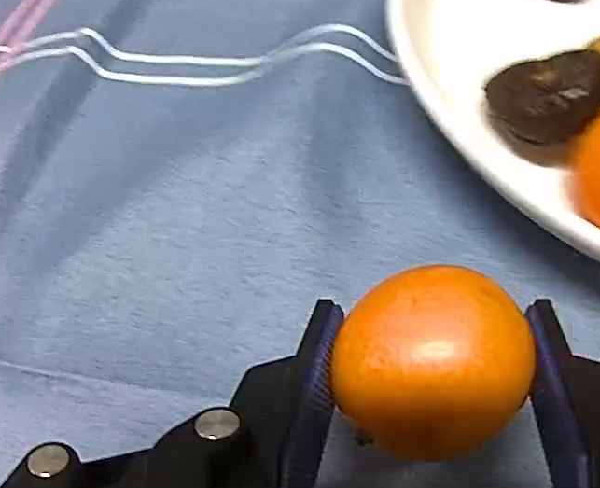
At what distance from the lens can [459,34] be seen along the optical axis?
0.726ft

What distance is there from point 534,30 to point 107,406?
228 millimetres

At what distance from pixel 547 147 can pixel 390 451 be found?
132 mm

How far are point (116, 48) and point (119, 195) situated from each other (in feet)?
0.288

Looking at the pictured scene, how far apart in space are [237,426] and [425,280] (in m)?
0.042

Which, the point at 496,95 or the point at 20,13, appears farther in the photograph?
the point at 20,13

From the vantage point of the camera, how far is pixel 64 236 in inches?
7.32

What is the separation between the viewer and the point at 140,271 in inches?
6.97

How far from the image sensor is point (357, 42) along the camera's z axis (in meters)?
0.219

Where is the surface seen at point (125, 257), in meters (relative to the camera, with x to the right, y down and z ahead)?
(-0.057, 0.005, 0.180)

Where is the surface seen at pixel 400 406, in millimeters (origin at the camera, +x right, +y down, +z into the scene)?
(16, 28, 93)

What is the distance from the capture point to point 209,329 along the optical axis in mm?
166

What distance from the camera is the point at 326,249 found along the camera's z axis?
0.177m

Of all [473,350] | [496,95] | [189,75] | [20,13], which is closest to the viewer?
[473,350]

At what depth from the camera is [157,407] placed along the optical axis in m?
0.154

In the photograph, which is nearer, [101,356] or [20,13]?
[101,356]

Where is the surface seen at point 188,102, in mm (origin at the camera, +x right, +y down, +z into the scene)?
(-46, -54, 220)

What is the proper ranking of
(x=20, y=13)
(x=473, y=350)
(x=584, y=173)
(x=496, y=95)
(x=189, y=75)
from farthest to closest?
(x=20, y=13), (x=189, y=75), (x=496, y=95), (x=584, y=173), (x=473, y=350)

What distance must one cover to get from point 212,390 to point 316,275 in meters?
0.047

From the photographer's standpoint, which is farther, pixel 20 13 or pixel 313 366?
pixel 20 13

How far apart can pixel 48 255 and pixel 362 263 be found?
0.105 metres

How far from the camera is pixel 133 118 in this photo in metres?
0.217

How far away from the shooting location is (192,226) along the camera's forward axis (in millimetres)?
184
